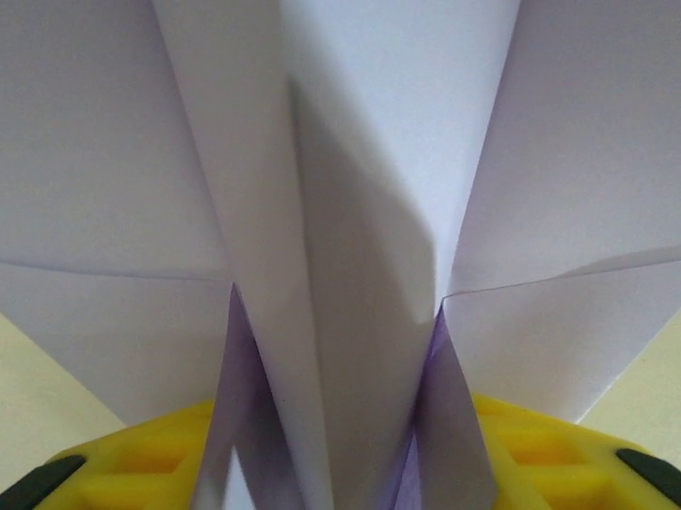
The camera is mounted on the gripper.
* **the spot at <229, 418> depth from viewpoint (cm):** 7.4
* **measured depth of the spot at <633, 389> (cm):** 9.1
* **3D distance between the spot at <536, 184> and the spot at <454, 439> (cm):** 5.2
* **camera-to-spot at <492, 116> distance (cm):** 8.0
* **depth at the spot at <536, 184> (cm):** 8.4
* **Distance (the spot at <467, 429>, the spot at <229, 418>) (cm):** 4.2
* **est. distance the spot at <492, 116> to the spot at <633, 389> (cm):** 6.8
* **the spot at <467, 429> depth (cm):** 7.2
